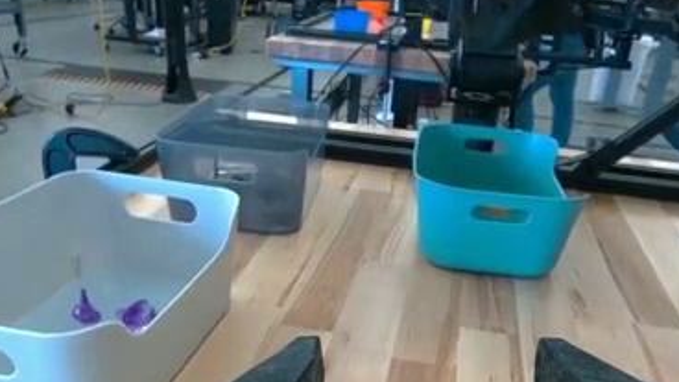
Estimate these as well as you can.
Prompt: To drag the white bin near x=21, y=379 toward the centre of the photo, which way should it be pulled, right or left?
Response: Right

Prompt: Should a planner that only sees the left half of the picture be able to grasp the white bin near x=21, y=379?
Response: Yes

